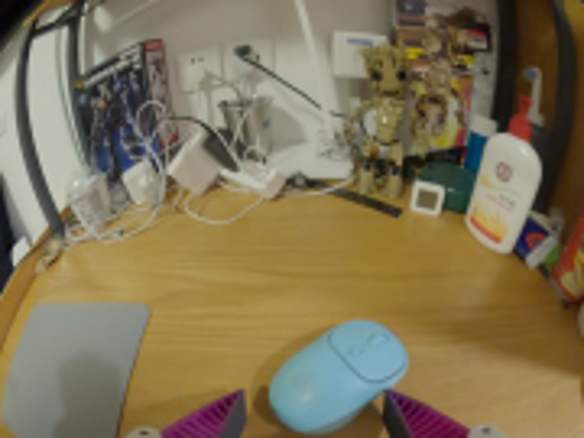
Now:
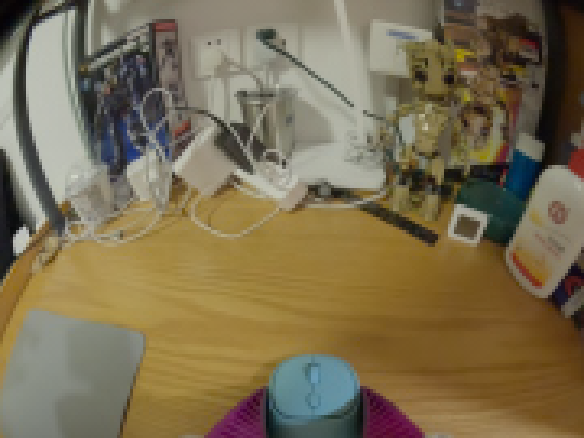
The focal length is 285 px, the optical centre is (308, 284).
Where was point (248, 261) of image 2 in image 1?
[237, 240]
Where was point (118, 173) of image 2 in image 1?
[114, 181]
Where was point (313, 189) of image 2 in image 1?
[290, 181]
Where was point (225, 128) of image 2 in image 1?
[211, 132]
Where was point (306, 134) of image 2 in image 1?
[282, 137]
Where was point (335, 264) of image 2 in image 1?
[312, 237]
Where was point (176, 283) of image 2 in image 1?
[175, 263]
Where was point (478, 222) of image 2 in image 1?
[436, 194]
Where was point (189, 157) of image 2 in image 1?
[181, 159]
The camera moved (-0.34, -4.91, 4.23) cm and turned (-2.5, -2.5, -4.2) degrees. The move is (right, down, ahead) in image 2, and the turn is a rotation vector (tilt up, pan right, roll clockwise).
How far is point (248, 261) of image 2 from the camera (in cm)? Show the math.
In image 1: (237, 240)
Lens distortion: small
With the camera's turn undone = (237, 240) rotated by (2.5, 2.5, 4.2) degrees = (253, 223)
Disparity in y = 223 − 261 = -38 px
Pixels from centre = 223 − 284 = -61 px
Depth = (focal length × move down − pixels from centre × move ahead) / disparity = (285 × (-4.91) − (-61) × 4.23) / (-38) = (-1399.35 − (-258.03)) / (-38) = -1141.32 / (-38) = 30.0 cm
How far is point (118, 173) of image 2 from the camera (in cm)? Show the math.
In image 1: (114, 181)
Lens distortion: too large to triangulate
Depth by eye ≈ 42.4 cm
